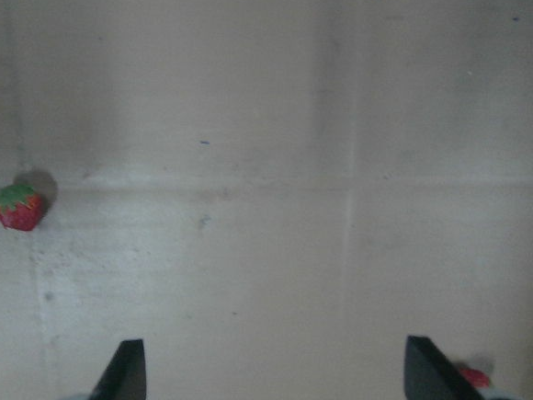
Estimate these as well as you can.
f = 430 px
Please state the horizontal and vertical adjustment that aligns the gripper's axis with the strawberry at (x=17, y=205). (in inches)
Left 6.8in / up 1.4in.

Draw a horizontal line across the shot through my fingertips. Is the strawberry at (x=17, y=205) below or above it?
Above.

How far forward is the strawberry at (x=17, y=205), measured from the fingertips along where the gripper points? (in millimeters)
147mm.

